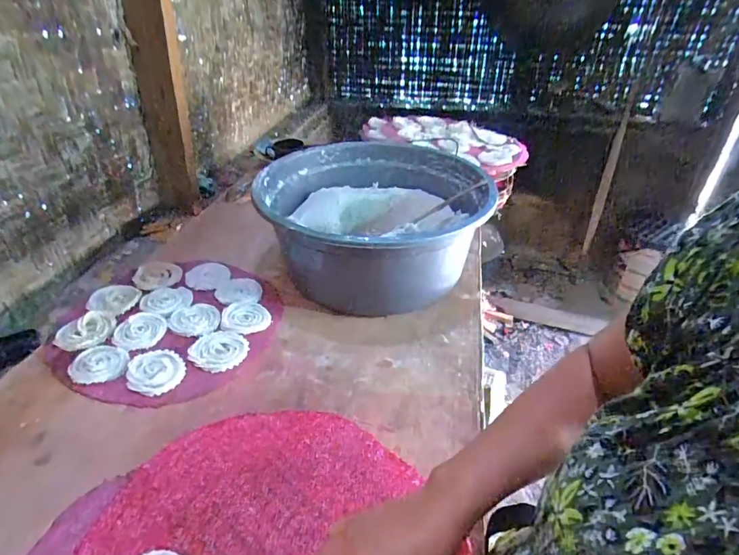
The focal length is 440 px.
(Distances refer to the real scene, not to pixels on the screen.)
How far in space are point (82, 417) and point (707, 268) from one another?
65.0 cm

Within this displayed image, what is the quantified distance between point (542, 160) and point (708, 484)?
6.965 feet

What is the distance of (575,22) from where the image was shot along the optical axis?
2.065 meters

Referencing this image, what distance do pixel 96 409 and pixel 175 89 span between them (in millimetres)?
832

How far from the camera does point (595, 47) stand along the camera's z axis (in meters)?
2.211

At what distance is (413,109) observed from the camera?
2273 mm

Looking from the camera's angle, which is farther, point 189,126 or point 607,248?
point 607,248

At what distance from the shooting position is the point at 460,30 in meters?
2.108

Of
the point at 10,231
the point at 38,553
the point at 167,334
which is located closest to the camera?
the point at 38,553

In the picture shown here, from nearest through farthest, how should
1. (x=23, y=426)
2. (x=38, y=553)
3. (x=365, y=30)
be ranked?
(x=38, y=553), (x=23, y=426), (x=365, y=30)

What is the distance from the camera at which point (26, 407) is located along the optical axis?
0.562m

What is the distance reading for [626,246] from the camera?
7.442ft

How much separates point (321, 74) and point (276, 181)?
4.762 ft

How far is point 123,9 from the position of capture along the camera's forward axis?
0.894 meters

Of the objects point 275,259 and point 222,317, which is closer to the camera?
point 222,317

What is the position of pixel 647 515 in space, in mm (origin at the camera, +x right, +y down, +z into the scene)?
(140, 119, 219)

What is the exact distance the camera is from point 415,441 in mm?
537

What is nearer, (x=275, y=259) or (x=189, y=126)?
(x=275, y=259)

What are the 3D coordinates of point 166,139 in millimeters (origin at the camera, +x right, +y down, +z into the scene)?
(-517, -351, 1116)

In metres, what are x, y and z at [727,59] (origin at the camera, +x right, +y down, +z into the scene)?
(1.742, -1.063, 2.131)

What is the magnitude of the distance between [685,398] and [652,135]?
98.85 inches

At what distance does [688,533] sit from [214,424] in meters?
0.474

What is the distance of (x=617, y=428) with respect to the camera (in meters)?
0.263
